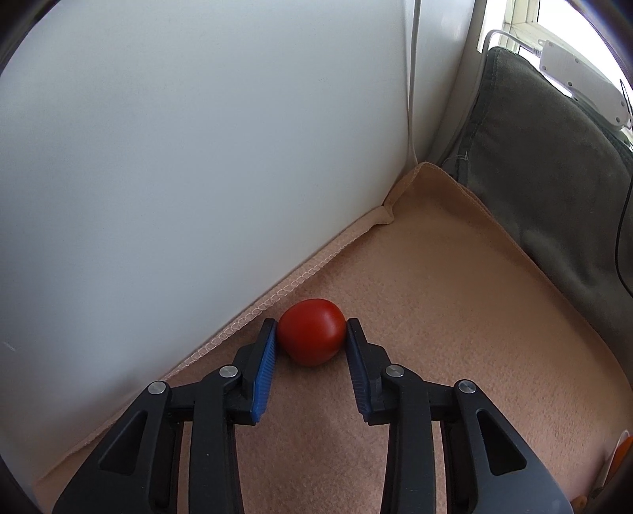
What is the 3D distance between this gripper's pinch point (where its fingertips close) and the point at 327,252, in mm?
45

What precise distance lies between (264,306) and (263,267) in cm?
2.3

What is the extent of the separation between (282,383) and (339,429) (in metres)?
0.035

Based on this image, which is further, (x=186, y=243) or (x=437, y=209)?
(x=437, y=209)

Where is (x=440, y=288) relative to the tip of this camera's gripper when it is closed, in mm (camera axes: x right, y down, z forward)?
(92, -16, 26)

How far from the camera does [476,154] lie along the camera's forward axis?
7.32 inches

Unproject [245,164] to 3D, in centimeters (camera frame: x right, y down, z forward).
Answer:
(-1.9, -2.8, 6.3)

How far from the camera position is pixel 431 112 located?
15.8cm

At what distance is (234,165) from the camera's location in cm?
6.0

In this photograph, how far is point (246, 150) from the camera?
0.197 feet

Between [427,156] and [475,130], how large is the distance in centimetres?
6.4

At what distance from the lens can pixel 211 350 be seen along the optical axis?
10.4cm

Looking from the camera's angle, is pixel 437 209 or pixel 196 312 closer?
pixel 196 312

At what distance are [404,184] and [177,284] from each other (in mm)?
185

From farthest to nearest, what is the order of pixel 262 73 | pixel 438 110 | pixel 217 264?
1. pixel 438 110
2. pixel 217 264
3. pixel 262 73

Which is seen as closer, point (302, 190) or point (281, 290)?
point (302, 190)

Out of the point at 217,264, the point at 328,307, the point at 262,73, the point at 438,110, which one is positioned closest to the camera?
the point at 262,73

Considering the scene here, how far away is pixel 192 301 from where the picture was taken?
80 millimetres

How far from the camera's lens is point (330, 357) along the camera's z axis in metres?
0.108

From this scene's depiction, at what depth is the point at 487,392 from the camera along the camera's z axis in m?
0.107

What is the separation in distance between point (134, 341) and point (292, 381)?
0.073m

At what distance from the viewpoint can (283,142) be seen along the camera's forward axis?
6.9 centimetres

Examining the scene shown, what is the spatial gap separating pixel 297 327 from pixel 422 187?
0.541 ft

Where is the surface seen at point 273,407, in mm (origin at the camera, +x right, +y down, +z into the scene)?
(-18, 66, 96)

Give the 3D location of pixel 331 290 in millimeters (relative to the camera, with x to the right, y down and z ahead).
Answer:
(11, 16, 144)

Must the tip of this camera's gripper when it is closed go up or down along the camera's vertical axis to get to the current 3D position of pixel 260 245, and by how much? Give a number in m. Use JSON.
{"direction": "up", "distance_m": 0.042}

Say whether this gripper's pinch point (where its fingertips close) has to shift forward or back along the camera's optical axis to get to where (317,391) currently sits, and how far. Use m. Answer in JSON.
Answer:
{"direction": "back", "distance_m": 0.026}
